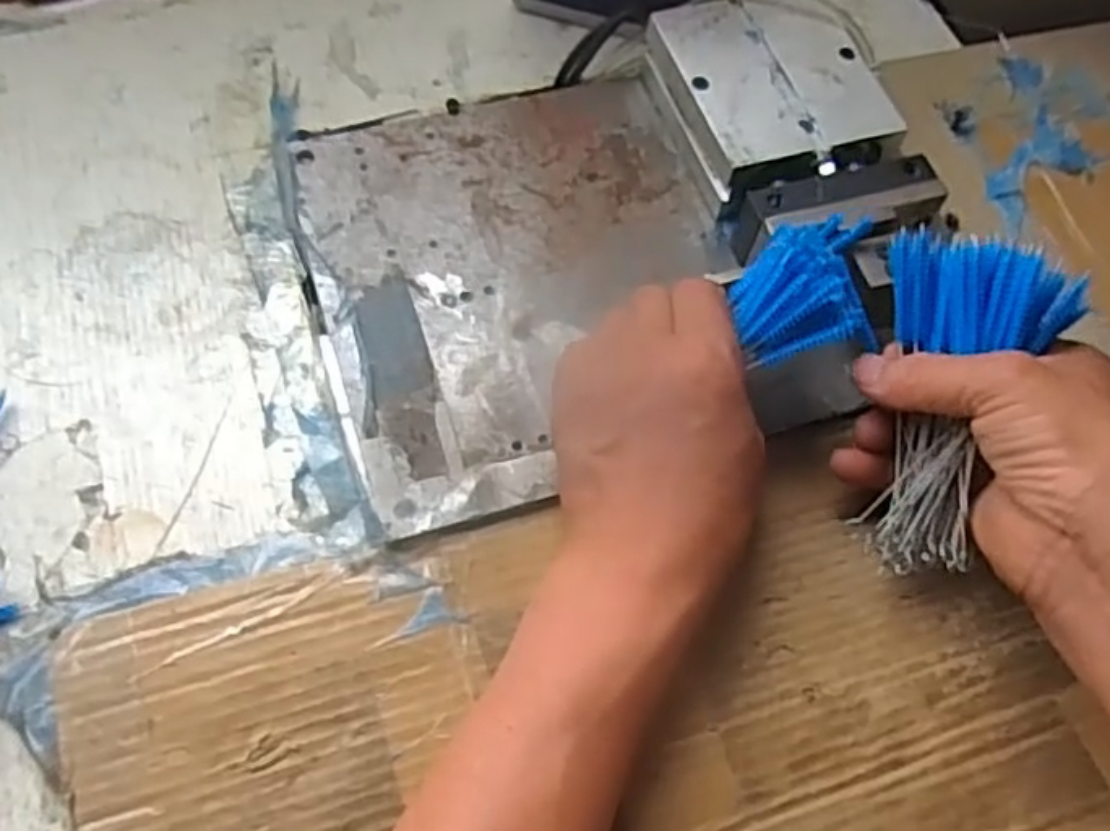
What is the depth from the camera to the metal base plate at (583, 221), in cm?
46.9
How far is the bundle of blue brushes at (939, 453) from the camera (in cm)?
38.7
